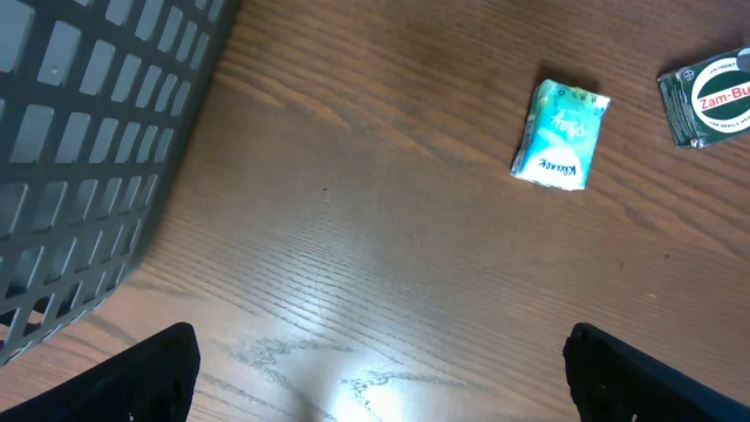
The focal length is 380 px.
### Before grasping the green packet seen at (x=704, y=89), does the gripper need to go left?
no

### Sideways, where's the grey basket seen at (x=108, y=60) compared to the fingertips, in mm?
130 mm to the left

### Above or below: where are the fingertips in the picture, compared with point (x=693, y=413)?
above

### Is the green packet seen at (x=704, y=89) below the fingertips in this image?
no

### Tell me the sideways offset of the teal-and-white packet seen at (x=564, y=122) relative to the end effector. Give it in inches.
5.4 in to the right

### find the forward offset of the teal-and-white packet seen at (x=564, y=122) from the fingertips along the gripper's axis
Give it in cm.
21.2 cm

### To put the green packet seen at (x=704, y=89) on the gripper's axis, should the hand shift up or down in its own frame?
up

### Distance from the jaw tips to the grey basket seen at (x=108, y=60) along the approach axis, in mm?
124 mm

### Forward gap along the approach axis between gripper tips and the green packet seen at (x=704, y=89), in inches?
8.9 in

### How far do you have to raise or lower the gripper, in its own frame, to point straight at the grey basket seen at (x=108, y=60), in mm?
58 mm up

